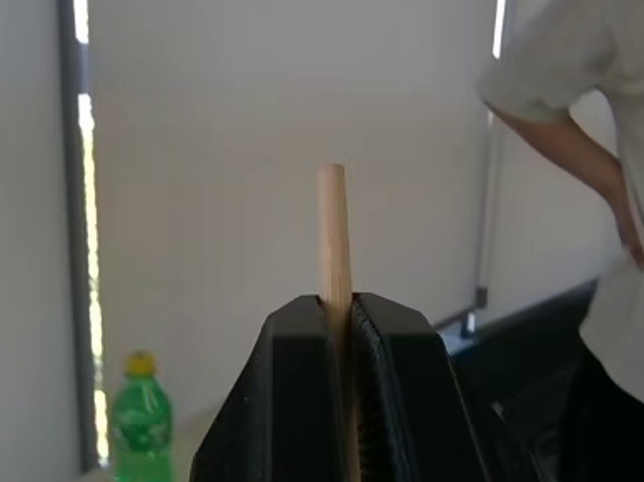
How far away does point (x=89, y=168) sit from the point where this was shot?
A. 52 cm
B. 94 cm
B.
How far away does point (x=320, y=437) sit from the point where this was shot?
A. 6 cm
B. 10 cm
A.
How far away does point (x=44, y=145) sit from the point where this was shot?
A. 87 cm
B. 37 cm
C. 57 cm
A.
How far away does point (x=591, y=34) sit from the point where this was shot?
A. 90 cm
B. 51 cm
A.
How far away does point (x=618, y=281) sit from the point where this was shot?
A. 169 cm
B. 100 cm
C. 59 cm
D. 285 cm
B.
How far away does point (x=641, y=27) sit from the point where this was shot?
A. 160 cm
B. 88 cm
B.
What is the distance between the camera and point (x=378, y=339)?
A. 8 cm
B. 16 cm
A.
